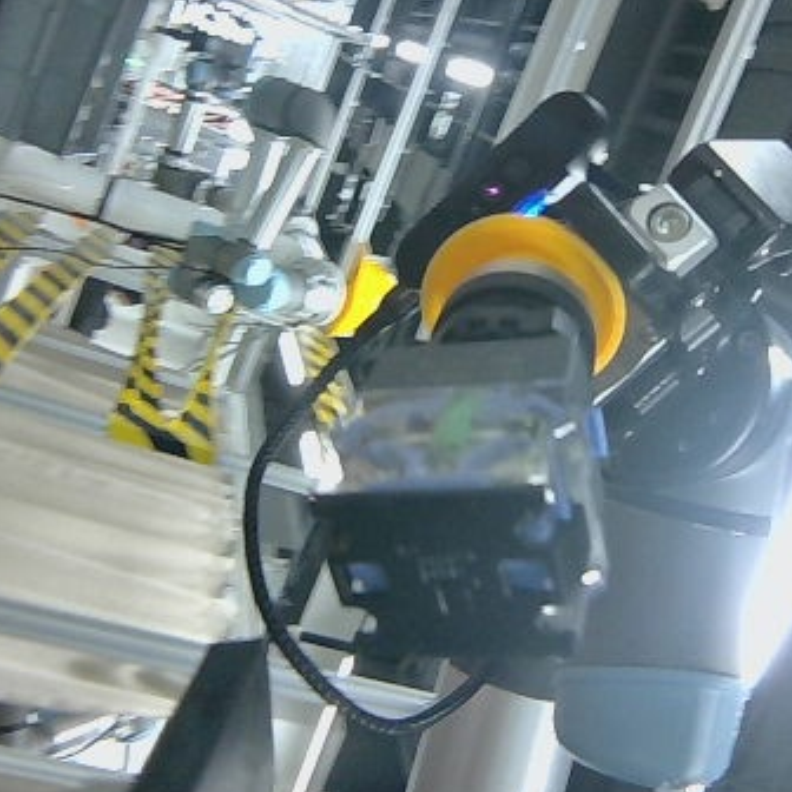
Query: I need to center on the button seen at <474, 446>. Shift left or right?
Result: left
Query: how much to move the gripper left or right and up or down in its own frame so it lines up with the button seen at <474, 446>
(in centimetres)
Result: left: 2.0, up: 2.1
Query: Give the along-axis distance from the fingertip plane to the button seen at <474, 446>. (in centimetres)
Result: 3.4
